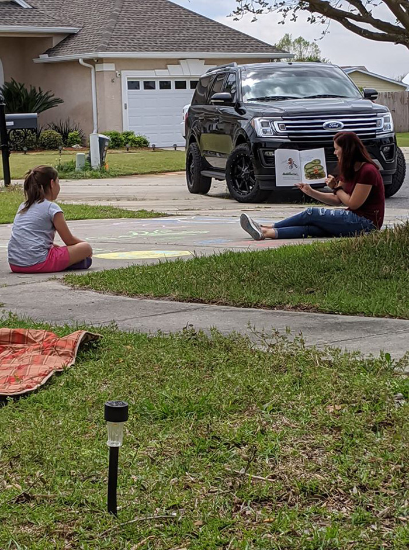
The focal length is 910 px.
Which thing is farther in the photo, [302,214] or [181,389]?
[302,214]

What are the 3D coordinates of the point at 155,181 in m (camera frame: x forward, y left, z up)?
(19.84, 1.07, 2.03)

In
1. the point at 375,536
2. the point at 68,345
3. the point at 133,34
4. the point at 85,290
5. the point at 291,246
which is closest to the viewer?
the point at 375,536

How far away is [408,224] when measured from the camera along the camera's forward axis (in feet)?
26.5

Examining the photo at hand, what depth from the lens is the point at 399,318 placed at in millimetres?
5898

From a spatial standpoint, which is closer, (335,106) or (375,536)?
(375,536)

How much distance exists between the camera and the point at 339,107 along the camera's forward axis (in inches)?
553

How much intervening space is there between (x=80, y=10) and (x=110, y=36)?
4.55 metres

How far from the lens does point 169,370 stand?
4816 mm

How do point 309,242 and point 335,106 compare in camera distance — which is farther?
point 335,106

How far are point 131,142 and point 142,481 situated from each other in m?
27.8

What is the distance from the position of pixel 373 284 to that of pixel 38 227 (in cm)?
323

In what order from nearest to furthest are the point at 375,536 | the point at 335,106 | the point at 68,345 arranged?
the point at 375,536 → the point at 68,345 → the point at 335,106

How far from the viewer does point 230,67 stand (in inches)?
625

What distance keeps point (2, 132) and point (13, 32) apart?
16462 mm

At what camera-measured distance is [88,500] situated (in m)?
3.39

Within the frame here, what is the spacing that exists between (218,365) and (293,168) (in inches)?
349

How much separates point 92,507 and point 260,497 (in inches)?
24.6

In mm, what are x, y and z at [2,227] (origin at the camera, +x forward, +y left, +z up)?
(11961, 2640, 619)

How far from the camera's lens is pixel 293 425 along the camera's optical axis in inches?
158

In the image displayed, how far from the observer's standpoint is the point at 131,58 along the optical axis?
31484 mm

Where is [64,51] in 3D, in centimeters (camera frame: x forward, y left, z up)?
(3234, 495, 789)

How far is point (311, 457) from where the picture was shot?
12.2ft
